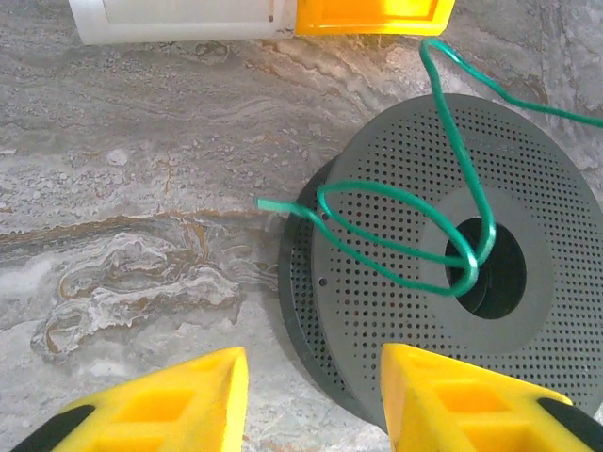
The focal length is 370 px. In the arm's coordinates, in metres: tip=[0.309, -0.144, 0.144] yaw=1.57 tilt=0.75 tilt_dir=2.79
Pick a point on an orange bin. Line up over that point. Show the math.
Orange bin: pixel (424, 18)
Spot straight below the gripper: (242, 339)
Gap right in the image ≈ 0.114 m
Gap up in the image ≈ 0.220 m
Image right, in the arm's axes = (cos(yaw), sin(yaw)) = (cos(1.57), sin(1.57)) = (0.001, 1.000)
Image up, in the arm's axes = (-sin(yaw), cos(yaw)) = (-1.000, 0.001)
Move = gap right × image right + gap up × image up = 0.114 × (0.001, 1.000) + 0.220 × (-1.000, 0.001) = (-0.220, 0.114) m
Target = tip + move = (0.309, -0.144) + (-0.220, 0.114) = (0.089, -0.030) m
Length of the move = √((-0.220)² + 0.114²) = 0.248 m
Lined up before moving (within 0.02 m)? 0.248 ≥ 0.02, so no
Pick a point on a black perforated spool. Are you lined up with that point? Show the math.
Black perforated spool: pixel (541, 341)
Spot straight below the gripper: (242, 339)
Gap right in the image ≈ 0.150 m
Gap up in the image ≈ 0.000 m
Image right, in the arm's axes = (cos(yaw), sin(yaw)) = (cos(1.57), sin(1.57)) = (0.001, 1.000)
Image up, in the arm's axes = (-sin(yaw), cos(yaw)) = (-1.000, 0.001)
Move = gap right × image right + gap up × image up = 0.150 × (0.001, 1.000) + 0.000 × (-1.000, 0.001) = (0.000, 0.150) m
Target = tip + move = (0.309, -0.144) + (0.000, 0.150) = (0.309, 0.006) m
Length of the move = √(0.000² + 0.150²) = 0.150 m
Lined up (within 0.02 m)? 0.150 ≥ 0.02, so no
